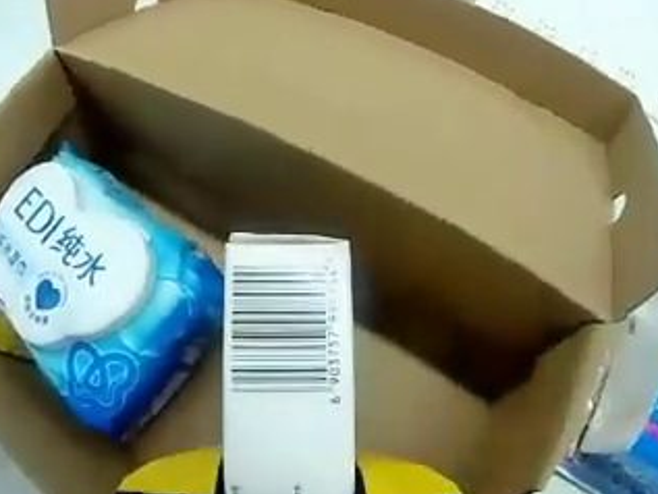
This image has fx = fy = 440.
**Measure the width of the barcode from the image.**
23 millimeters.

